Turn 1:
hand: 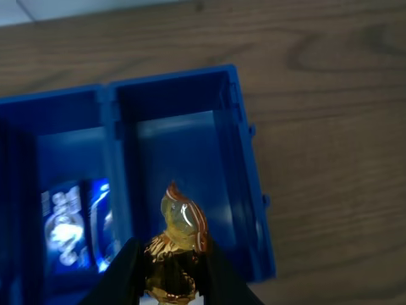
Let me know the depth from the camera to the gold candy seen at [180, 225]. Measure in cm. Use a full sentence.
Relative to the camera, the gold candy seen at [180, 225] sits at a depth of 8.2cm.
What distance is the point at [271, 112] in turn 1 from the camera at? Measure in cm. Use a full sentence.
Along the camera's viewing axis, the point at [271, 112] in turn 1 is 30.5cm out.
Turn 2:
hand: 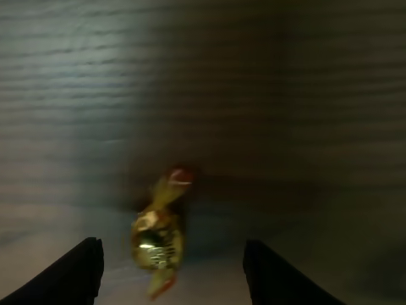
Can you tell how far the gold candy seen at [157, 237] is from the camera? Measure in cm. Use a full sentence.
Looking through the camera, the gold candy seen at [157, 237] is about 10.1cm away.
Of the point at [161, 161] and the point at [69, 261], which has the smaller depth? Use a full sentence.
In the depth comparison of the point at [161, 161] and the point at [69, 261], the closer one is the point at [69, 261].
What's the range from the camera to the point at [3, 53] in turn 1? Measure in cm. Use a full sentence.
The distance from the camera to the point at [3, 53] in turn 1 is 28.2cm.
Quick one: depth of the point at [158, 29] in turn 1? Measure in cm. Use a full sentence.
The point at [158, 29] in turn 1 appears at a camera distance of 30.7cm.
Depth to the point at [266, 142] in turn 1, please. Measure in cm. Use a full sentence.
The camera depth at the point at [266, 142] in turn 1 is 29.7cm.
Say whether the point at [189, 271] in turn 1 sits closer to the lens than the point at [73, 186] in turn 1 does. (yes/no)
yes
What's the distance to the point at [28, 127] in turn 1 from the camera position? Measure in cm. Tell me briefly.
The point at [28, 127] in turn 1 sits 24.7cm from the camera.
